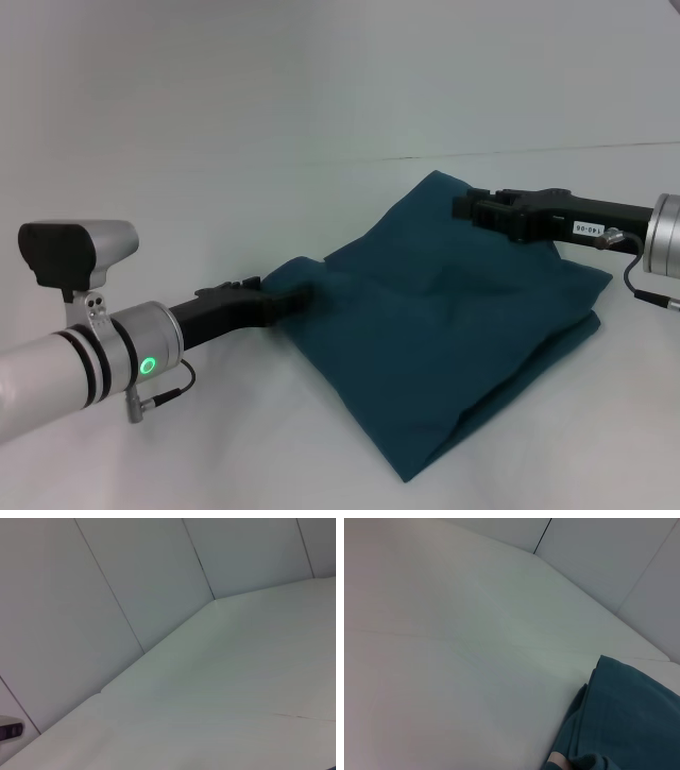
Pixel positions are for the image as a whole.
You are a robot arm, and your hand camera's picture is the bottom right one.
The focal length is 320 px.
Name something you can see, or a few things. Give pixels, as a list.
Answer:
- shirt [627,717]

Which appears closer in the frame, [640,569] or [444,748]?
[444,748]

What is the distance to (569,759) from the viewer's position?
267 millimetres

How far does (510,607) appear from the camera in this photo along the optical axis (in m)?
0.547

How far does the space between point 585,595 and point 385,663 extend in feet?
2.472

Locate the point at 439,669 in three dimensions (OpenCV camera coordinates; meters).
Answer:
(-0.066, 0.022, 0.303)

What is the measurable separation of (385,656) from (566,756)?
18.0cm

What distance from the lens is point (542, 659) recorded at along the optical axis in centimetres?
43.1

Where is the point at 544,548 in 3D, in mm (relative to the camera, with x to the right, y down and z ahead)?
(125, -337, 1108)

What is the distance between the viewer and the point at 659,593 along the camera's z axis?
0.810m

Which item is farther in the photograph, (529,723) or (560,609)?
(560,609)

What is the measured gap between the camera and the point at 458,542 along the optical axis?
766mm

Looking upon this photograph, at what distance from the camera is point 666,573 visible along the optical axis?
80.0 cm

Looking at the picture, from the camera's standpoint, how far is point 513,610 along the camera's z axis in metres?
0.544

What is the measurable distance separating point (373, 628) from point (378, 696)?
0.317ft

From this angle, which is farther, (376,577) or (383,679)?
(376,577)

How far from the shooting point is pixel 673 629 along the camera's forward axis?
0.778m

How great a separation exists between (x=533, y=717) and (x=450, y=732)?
0.094 m
